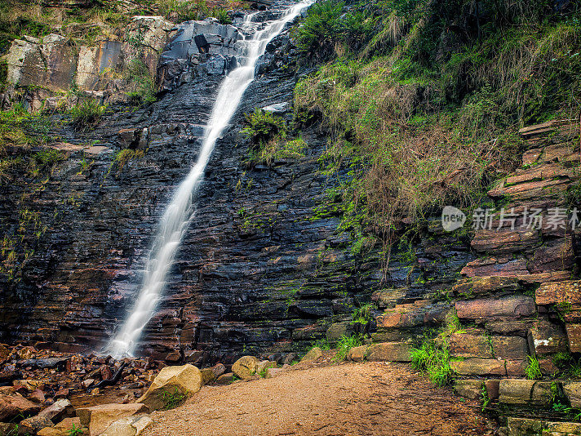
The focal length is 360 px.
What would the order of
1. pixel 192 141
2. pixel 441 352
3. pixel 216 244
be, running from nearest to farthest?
pixel 441 352 → pixel 216 244 → pixel 192 141

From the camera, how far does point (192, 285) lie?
8.29 meters

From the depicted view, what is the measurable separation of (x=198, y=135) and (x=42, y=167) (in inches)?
207

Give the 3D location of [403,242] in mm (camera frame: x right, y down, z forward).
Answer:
(1945, 428, 6078)

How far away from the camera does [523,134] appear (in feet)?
18.1

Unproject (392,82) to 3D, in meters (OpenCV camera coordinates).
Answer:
(2.44, -3.24, 8.43)

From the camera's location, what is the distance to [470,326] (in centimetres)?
422

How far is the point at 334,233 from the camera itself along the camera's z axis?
289 inches

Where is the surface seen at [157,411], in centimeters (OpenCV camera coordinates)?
(-178, 261, 482)

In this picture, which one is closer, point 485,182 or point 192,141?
point 485,182

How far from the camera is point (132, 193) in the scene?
1101cm

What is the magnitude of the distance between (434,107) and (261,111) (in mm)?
5321

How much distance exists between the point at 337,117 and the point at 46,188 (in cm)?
951

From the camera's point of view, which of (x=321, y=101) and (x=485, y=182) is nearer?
(x=485, y=182)

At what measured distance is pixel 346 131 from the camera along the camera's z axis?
8720mm

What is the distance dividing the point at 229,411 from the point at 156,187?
8.29 meters

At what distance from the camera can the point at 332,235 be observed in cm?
734

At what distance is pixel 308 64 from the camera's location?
12.2 metres

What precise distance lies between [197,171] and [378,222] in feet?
21.8

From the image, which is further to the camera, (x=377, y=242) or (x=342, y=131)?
(x=342, y=131)

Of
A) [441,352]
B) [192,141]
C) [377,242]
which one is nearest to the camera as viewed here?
[441,352]

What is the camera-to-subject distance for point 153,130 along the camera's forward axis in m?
12.7

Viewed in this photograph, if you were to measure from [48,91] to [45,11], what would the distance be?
18.2 feet
